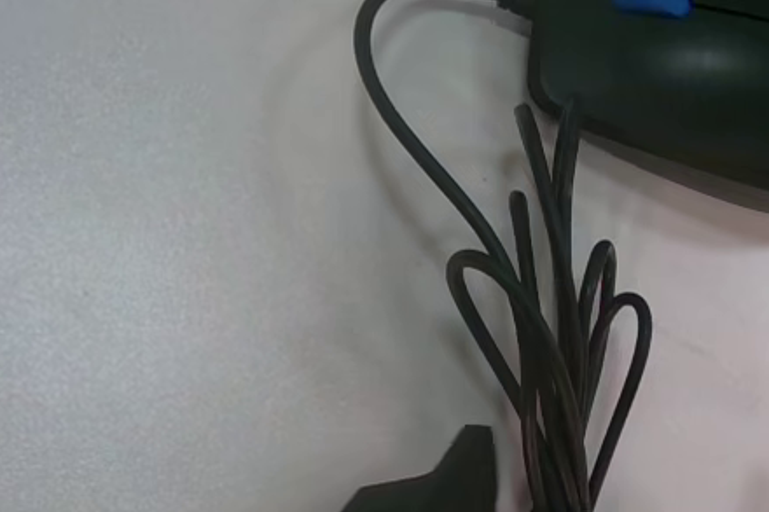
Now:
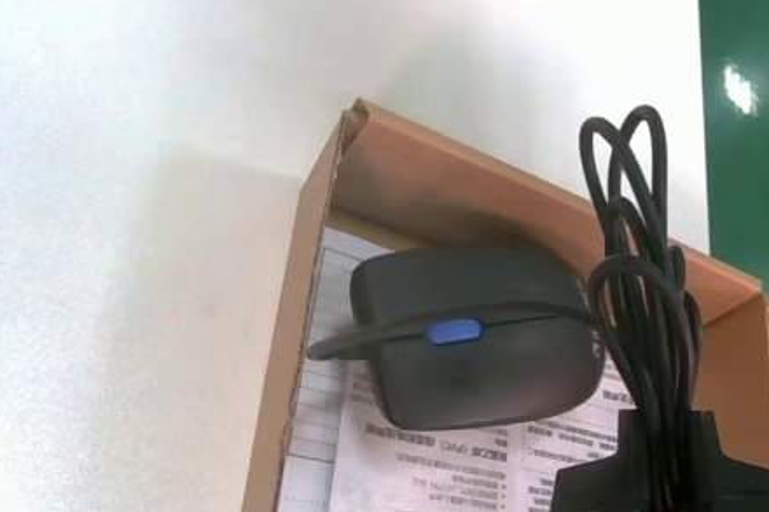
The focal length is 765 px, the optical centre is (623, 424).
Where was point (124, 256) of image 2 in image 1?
out of view
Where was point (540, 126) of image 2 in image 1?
out of view
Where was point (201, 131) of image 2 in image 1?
out of view
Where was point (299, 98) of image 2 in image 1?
out of view
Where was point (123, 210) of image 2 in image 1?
out of view
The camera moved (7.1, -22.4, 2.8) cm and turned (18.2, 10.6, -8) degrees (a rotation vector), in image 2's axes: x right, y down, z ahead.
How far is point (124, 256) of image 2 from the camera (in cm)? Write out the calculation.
Same point in image 1: out of view, so can't triangulate
Depth by eye ≈ 21.9 cm
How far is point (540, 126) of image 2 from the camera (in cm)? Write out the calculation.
Same point in image 1: out of view, so can't triangulate
Depth by eye ≈ 32.0 cm
